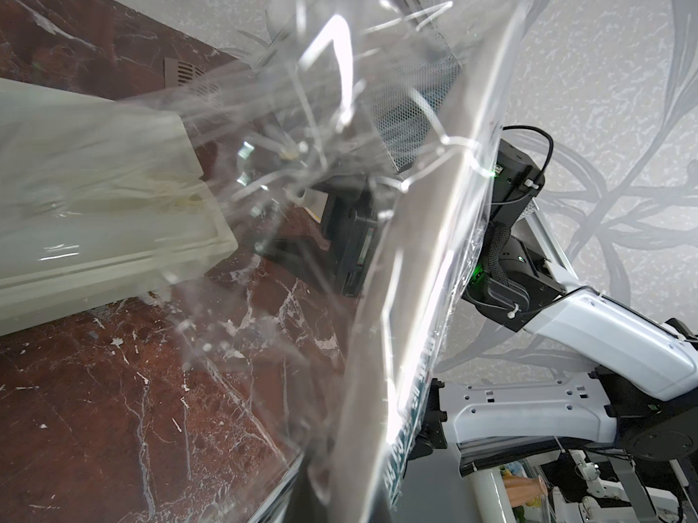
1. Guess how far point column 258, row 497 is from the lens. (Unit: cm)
35.4
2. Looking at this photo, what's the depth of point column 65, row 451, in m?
0.249
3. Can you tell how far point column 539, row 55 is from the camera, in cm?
61.6
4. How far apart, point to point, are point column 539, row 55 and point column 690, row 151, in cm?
28.6
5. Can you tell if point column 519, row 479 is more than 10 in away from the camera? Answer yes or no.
yes
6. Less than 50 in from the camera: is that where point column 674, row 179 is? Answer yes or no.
yes
